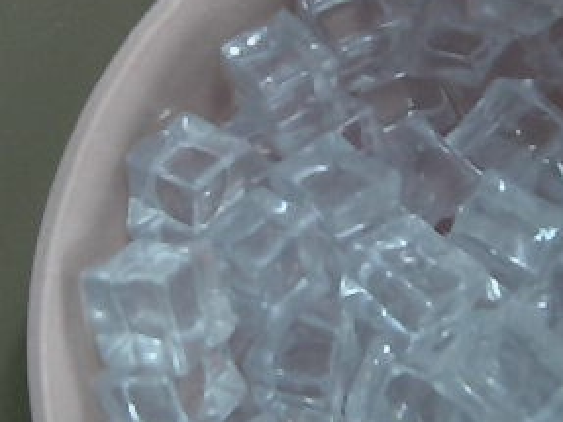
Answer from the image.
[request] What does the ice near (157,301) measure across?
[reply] 2.9 cm
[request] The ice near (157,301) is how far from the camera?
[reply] 19.2 cm
